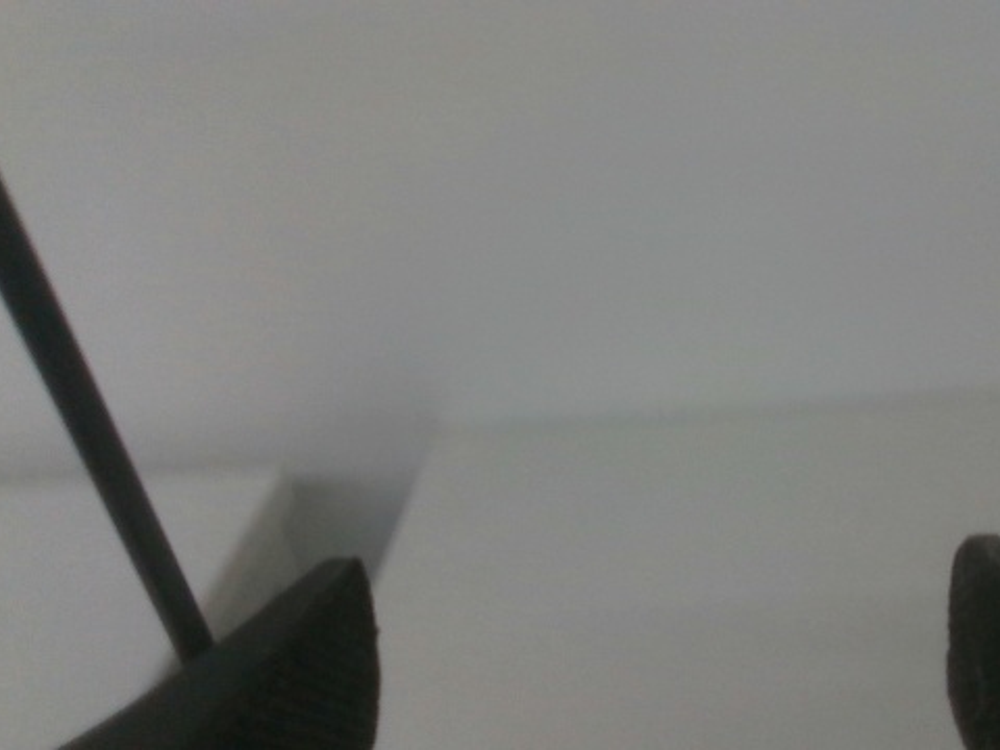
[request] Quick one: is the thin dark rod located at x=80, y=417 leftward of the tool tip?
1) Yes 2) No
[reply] 1
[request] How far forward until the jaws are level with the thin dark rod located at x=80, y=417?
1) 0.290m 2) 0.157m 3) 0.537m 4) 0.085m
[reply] 1
